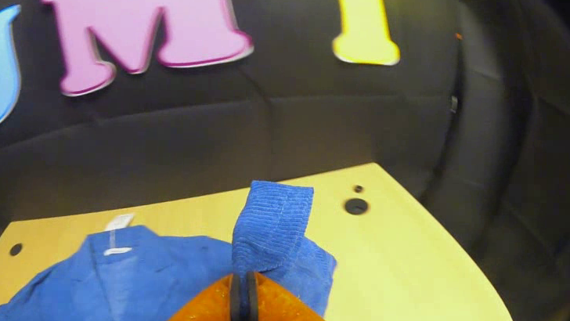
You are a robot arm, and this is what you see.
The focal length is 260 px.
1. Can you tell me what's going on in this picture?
An orange-and-black gripper is at a piece of blue fabric on a pale yellow table, with more blue cloth nearby and big colorful letters on a black backdrop behind.
2. If I'm looking through this camera, how far away is the black cloth wall at <202, 124>?
47.2 cm
3. Estimate the distance that separates the black cloth wall at <202, 124> and the surface at <118, 139>.
18.5 cm
4. Find the distance between the blue jacket at <102, 289> and the yellow counter at <422, 296>.
51.7 cm
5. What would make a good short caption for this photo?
Gripper handling blue fabric on a table
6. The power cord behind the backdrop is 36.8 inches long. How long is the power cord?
36.8 inches
7. Find out if the yellow counter at <422, 296> is farther than 21 cm from the camera
Answer yes or no.
Yes
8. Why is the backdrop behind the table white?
The backdrop is actually black, not white.
